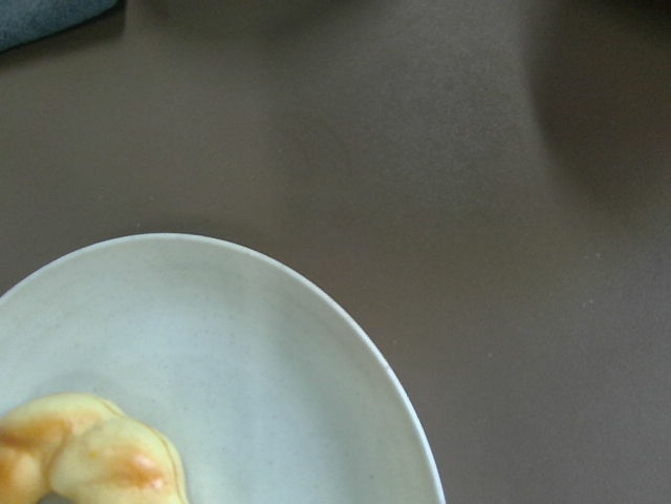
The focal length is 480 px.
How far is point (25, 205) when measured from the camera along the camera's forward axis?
22.4 cm

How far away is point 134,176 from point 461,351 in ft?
0.510

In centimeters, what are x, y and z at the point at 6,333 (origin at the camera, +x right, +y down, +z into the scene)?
(-12.9, 3.3, 19.0)

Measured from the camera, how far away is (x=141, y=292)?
18.8cm

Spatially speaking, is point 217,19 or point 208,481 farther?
point 217,19

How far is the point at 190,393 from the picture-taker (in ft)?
0.604

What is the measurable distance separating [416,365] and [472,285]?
3.5 centimetres

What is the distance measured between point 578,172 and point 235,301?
13.3cm

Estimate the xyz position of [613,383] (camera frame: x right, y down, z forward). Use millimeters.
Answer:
(90, 43, 157)

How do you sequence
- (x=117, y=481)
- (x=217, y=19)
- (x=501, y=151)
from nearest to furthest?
1. (x=117, y=481)
2. (x=501, y=151)
3. (x=217, y=19)

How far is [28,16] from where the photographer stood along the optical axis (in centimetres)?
23.6

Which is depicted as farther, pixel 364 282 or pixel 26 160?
pixel 26 160

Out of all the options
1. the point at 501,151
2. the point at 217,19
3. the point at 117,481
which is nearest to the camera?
the point at 117,481

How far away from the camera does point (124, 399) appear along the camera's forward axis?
18.8cm

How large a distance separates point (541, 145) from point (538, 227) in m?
0.031

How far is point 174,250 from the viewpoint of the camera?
7.15 inches

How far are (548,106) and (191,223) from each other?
5.79 inches

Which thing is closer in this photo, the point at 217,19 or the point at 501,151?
the point at 501,151

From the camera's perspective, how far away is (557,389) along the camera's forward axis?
0.160 meters

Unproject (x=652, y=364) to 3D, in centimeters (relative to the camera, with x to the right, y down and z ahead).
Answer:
(10.2, 3.7, 15.6)

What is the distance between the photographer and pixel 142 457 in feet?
0.534

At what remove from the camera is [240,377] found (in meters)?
0.181

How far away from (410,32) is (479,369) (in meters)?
0.134
